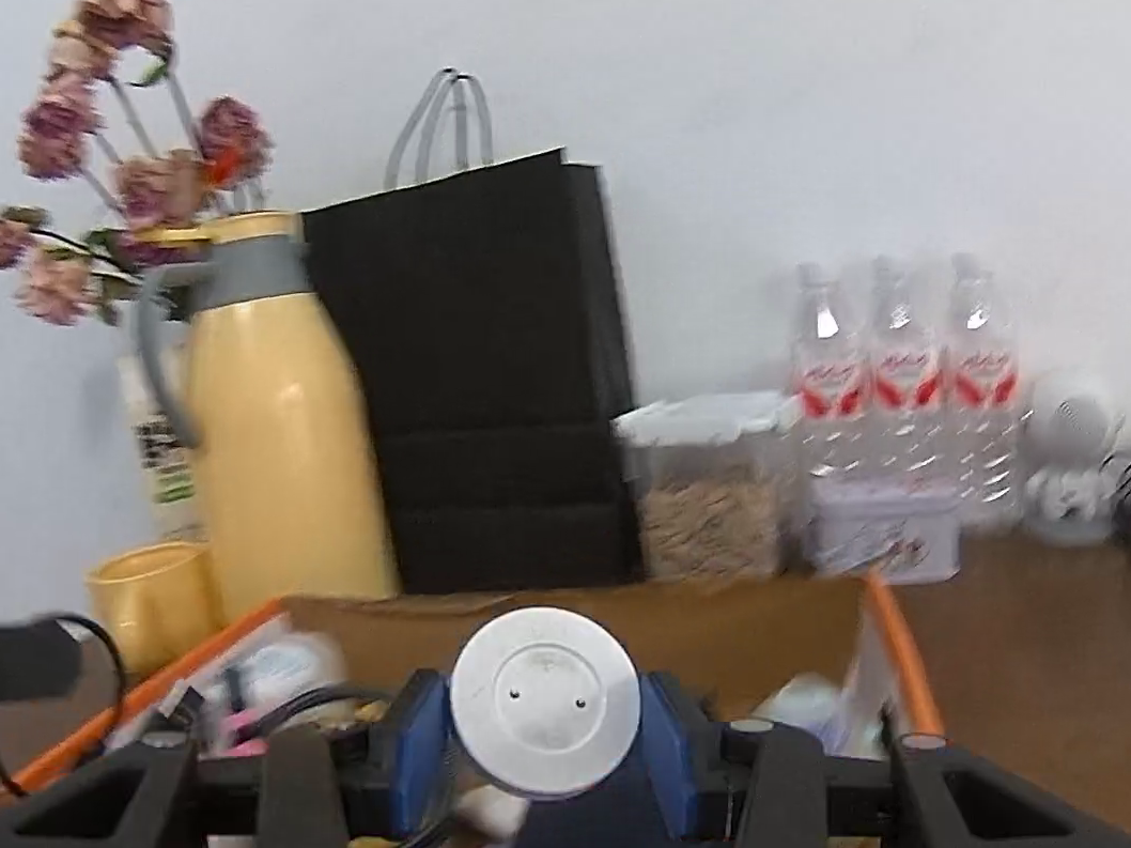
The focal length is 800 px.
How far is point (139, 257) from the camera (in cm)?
57.3
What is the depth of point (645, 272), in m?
0.66
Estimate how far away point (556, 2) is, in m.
0.61
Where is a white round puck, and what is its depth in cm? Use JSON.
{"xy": [540, 688], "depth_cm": 13.0}
